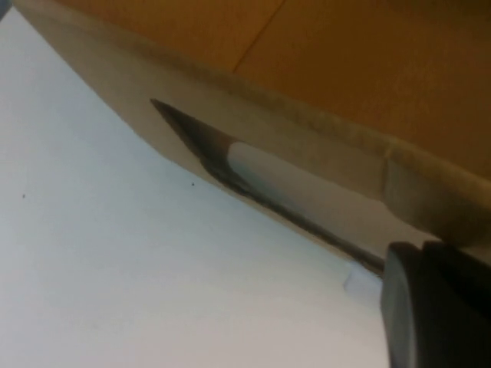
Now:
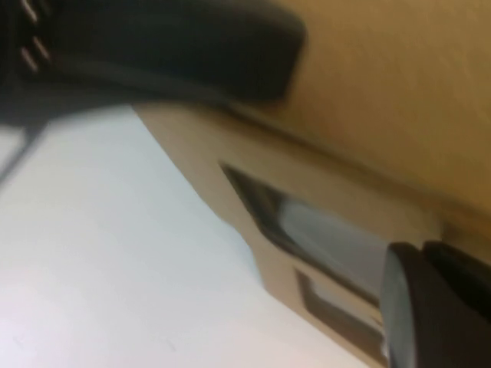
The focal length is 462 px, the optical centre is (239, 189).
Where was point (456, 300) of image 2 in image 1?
on the gripper
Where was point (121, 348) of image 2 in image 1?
[137, 191]
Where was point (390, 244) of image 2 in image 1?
on the gripper
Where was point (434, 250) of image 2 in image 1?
on the gripper
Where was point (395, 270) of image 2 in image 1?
on the gripper
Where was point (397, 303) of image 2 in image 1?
on the gripper
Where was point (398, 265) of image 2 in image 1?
on the gripper
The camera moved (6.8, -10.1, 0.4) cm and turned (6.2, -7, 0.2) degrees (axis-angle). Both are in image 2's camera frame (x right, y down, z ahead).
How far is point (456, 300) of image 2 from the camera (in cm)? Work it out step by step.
Same point in image 1: it moves with the camera, so can't triangulate
Depth ~ 7.9 cm
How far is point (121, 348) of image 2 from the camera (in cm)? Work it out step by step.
Same point in image 1: (137, 191)
Lens distortion: small
With the camera's turn undone = (137, 191) rotated by (-6.2, 7, -0.2) degrees = (195, 241)
Disparity in y = 241 - 348 = -107 px
Pixels from centre = 241 - 189 = 52 px
Depth = (focal length * move down - pixels from centre * move ahead) / disparity = (462 * (-10.1) - 52 * 0.4) / (-107) = (-4666.2 - 20.8) / (-107) = -4687 / (-107) = 43.8 cm
